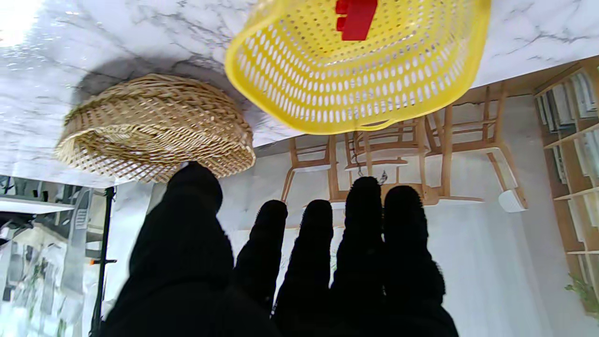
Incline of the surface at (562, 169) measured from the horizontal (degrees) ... 87 deg
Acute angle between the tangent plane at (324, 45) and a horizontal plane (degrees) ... 5 deg
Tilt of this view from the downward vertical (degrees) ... 74 deg
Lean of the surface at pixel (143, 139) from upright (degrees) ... 82 deg
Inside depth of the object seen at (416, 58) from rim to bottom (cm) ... 7 cm
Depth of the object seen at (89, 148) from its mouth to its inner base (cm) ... 6 cm
